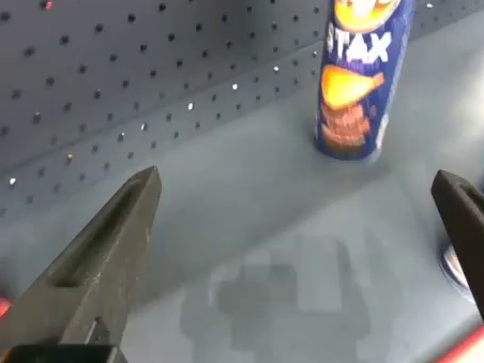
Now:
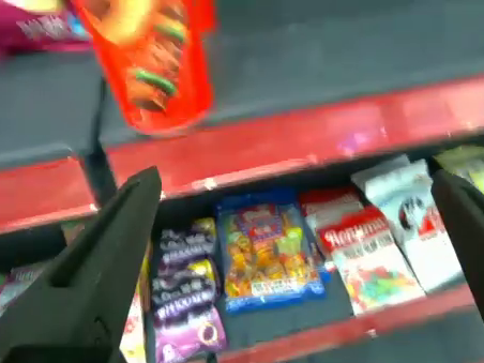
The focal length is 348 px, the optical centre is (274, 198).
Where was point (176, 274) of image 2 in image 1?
out of view
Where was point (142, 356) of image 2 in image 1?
out of view
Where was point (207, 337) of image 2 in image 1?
out of view
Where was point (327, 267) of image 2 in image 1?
out of view
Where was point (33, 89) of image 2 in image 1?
out of view
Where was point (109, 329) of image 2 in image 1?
on the gripper
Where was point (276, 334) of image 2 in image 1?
out of view
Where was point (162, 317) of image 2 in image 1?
out of view
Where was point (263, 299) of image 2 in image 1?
out of view
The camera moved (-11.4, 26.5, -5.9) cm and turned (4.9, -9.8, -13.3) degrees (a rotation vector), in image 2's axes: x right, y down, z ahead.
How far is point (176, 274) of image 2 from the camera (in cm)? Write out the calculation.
In image 1: out of view, so can't triangulate
Estimated depth ≈ 61.8 cm
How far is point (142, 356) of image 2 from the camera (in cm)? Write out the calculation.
In image 1: out of view, so can't triangulate
Estimated depth ≈ 53.2 cm
